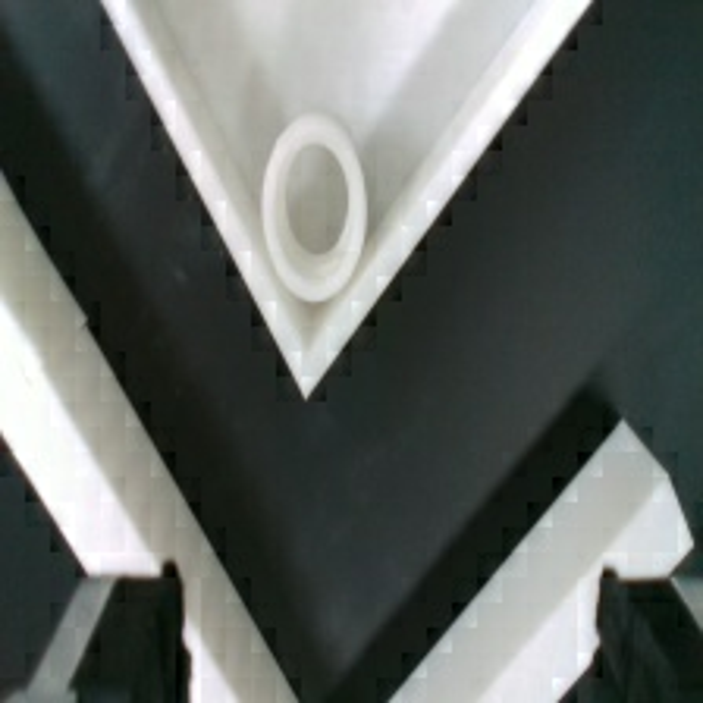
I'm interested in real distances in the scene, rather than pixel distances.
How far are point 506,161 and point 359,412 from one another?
0.253 feet

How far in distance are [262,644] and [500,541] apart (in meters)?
0.103

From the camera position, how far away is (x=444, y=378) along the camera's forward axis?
19.6 centimetres

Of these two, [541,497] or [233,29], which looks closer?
[233,29]

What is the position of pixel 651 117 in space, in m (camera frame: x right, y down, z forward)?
(0.108, -0.047, 0.183)

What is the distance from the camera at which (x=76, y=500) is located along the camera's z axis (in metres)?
0.170

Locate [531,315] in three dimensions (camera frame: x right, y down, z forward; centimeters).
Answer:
(6.8, -0.7, 19.3)

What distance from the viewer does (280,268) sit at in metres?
0.158

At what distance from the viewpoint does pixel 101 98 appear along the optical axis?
6.80 inches

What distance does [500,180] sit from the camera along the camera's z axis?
0.184 meters

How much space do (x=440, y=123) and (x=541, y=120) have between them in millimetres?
37

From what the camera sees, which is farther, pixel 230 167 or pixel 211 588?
pixel 211 588

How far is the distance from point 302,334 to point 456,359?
66 mm

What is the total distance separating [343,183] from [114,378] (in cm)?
9.5

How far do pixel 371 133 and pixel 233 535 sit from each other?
0.347 ft

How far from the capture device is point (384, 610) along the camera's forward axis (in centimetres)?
21.2

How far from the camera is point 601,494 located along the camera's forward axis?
193mm

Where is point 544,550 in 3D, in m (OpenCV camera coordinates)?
(0.075, 0.046, 0.198)

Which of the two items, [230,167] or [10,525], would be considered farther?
[10,525]

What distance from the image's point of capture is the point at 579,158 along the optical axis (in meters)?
0.184

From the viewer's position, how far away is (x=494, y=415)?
7.84 inches
